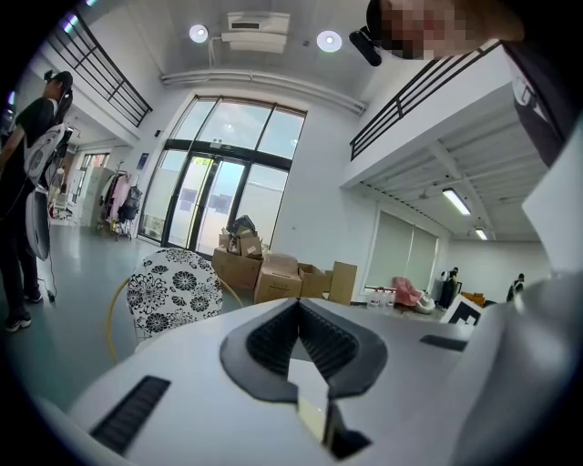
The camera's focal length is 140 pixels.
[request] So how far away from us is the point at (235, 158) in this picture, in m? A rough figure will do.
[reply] The point at (235, 158) sits about 2.87m away.
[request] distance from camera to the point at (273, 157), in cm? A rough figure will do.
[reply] 300cm from the camera.
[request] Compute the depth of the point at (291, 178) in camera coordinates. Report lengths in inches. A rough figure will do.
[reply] About 112in.
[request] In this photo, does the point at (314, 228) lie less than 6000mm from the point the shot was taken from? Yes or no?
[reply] yes
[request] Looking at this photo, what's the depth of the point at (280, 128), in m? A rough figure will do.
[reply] It's 3.05m away.
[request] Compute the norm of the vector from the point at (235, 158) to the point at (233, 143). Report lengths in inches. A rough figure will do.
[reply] Estimated: 19in.
